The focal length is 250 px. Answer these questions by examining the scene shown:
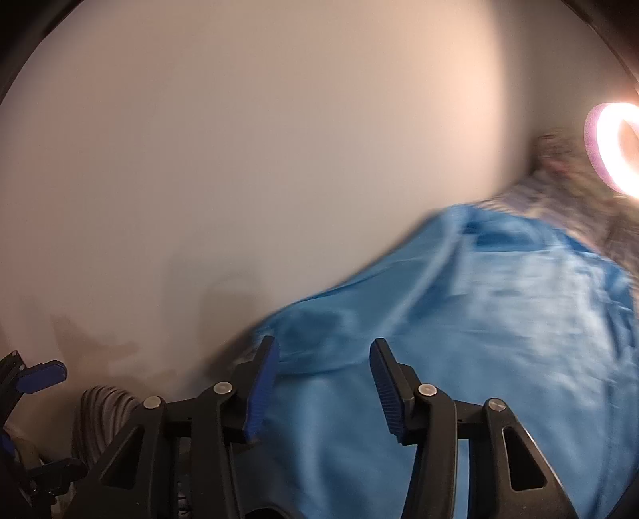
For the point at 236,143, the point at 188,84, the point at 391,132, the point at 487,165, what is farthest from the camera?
the point at 487,165

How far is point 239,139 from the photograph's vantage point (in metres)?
0.238

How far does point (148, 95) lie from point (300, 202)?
238 mm

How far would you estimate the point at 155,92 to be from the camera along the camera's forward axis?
15.7cm

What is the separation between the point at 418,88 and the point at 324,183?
235 millimetres

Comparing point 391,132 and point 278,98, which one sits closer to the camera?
point 278,98

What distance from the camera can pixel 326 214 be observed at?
1.181ft

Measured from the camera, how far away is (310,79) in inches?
8.93

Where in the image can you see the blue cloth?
[458, 339]

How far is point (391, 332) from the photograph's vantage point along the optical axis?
277 mm

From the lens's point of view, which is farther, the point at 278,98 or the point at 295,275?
the point at 295,275

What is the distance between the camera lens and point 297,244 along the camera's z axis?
36.4 cm

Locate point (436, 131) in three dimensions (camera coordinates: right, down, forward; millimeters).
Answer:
(224, -263, 366)

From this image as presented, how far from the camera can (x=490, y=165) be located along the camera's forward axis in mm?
524

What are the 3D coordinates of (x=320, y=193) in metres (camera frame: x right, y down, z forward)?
(0.007, -0.112, 0.333)

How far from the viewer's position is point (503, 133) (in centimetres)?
48.1

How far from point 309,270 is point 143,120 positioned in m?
0.321

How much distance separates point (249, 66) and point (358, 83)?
146 millimetres
